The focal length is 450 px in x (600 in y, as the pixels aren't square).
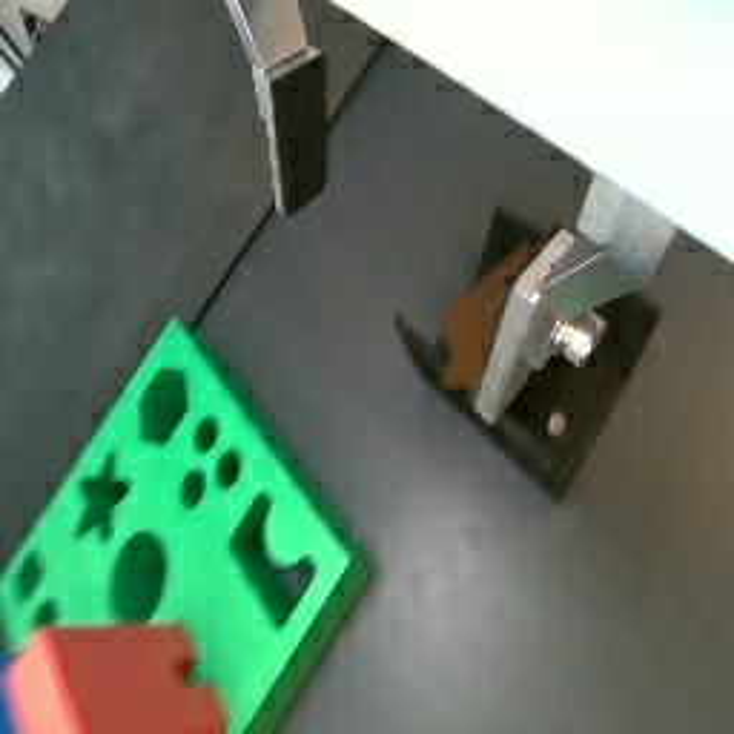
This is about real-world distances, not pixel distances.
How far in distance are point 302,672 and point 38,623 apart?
22.4 cm

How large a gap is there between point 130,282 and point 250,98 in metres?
0.17

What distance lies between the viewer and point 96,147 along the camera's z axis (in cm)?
39.7

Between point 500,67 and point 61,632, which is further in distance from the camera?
point 61,632

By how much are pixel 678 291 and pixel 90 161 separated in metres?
0.48

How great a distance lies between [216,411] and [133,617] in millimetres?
133

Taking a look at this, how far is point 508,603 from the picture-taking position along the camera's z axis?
11.33 inches

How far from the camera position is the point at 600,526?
0.924 ft

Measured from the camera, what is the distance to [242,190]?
1.431 feet

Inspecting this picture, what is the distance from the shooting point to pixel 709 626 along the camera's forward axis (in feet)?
0.82

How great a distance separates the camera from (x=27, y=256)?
39.2 cm

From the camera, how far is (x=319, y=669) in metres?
0.32

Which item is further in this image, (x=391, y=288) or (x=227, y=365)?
(x=227, y=365)

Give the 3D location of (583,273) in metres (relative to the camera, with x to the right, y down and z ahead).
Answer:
(0.048, -0.015, 0.095)

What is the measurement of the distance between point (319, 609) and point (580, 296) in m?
0.23

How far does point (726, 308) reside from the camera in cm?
29.1

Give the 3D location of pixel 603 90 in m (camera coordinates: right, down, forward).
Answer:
(0.037, -0.031, 0.066)

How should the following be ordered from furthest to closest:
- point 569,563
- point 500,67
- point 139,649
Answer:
point 569,563, point 139,649, point 500,67

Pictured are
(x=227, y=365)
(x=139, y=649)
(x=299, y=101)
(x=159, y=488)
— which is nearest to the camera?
(x=299, y=101)

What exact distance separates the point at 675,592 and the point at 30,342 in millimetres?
515

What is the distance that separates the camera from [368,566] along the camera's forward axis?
1.027 ft

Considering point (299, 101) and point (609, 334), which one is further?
point (609, 334)

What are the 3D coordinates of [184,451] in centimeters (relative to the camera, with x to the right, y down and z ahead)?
(-13.4, 4.7, 34.7)
